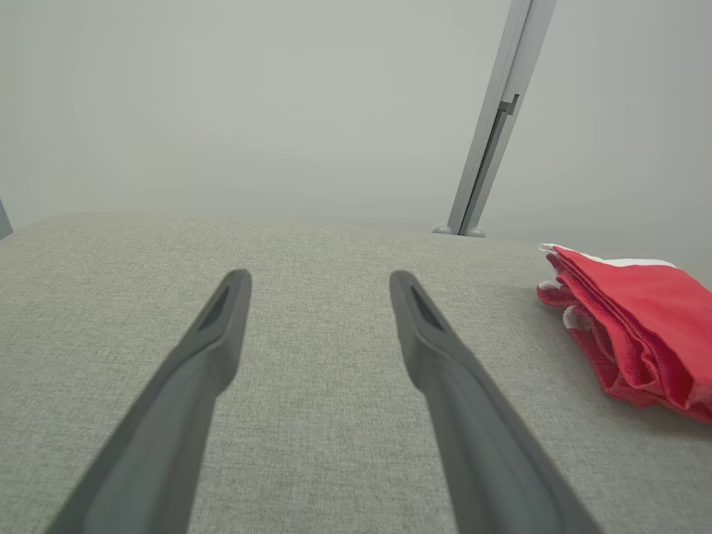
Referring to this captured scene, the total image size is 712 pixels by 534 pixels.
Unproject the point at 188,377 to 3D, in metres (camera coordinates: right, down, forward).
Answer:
(-0.033, 0.021, 0.069)

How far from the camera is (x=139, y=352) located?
0.785ft

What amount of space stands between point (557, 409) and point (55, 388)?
317 mm

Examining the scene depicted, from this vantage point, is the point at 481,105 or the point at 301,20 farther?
the point at 481,105

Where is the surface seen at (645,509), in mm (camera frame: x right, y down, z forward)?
(155, 130, 199)

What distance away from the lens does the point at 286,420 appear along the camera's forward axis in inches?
8.38

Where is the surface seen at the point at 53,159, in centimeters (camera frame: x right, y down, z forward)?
(-61.8, -22.0, 68.2)

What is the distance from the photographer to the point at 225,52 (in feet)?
1.920

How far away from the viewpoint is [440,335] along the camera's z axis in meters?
0.082

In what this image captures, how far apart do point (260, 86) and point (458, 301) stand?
0.522m

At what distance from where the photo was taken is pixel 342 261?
36.8 cm

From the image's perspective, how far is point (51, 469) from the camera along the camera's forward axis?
0.173m

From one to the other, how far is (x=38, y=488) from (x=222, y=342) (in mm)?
181

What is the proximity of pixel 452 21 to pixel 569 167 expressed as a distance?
35.3cm

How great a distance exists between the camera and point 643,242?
803 millimetres

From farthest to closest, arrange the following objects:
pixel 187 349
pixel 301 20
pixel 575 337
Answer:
pixel 301 20 → pixel 575 337 → pixel 187 349

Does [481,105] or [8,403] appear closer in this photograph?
[8,403]

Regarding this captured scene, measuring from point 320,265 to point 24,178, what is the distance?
2.550ft

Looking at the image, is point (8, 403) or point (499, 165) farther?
point (499, 165)

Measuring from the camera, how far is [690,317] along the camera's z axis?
26.4 centimetres

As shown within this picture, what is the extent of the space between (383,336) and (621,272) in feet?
0.668

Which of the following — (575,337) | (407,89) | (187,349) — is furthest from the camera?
(407,89)

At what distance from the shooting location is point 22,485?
0.165 m
